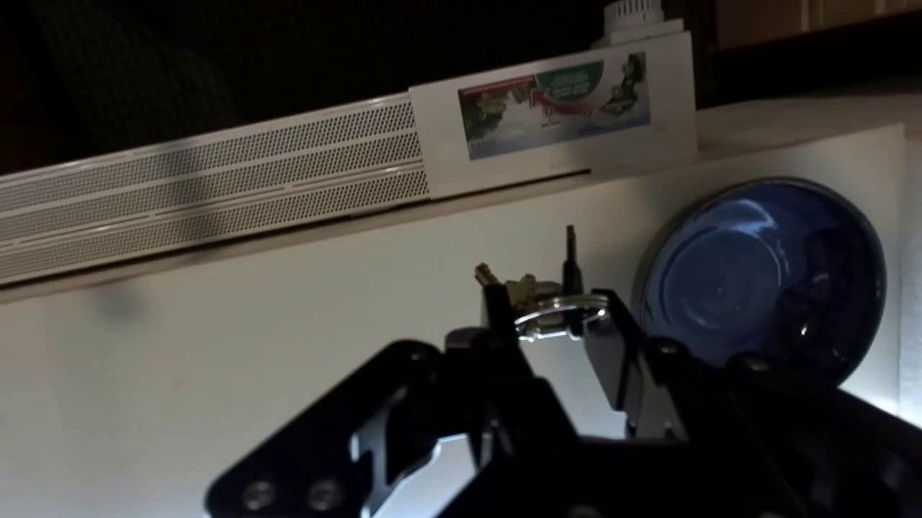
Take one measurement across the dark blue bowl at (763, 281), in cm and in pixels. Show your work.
Physical size ~ 18.1 cm
Opposite edges: (653, 258), (885, 291)
Size in the image = sqrt((885 - 653)**2 + (291 - 258)**2) = 234 px
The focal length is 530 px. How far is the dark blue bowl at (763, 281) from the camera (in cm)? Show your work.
Depth = focal length * physical size / size in the image = 530 * 18.1 / 234 = 41.0 cm
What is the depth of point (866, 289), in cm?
40.6
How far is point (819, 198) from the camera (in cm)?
38.8
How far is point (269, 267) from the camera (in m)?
0.440
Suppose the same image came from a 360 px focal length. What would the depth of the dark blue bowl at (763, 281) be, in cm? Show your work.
Depth = focal length * physical size / size in the image = 360 * 18.1 / 234 = 27.8 cm
